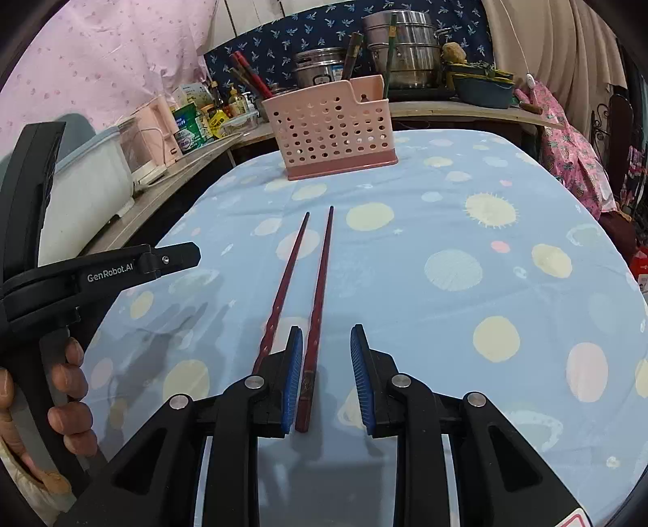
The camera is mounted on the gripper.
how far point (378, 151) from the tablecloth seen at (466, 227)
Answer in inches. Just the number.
8.1
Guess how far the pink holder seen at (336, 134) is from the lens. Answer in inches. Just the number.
13.2
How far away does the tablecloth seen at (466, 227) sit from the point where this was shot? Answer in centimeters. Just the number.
21.6
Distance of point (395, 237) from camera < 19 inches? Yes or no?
Yes.
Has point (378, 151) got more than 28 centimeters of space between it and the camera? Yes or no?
Yes.
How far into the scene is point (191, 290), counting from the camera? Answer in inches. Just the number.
9.9
